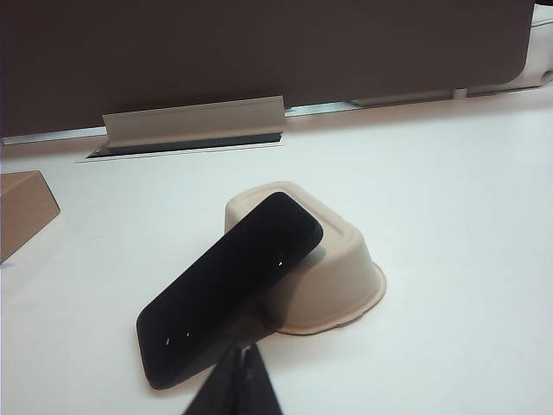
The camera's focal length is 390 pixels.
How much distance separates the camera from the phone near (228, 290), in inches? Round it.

11 inches

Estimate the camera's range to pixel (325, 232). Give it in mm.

321 millimetres

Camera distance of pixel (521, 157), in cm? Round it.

49 centimetres

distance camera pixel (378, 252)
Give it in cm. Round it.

37 centimetres

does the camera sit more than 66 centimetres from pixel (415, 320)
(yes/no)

no

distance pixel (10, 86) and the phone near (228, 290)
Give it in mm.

790 millimetres

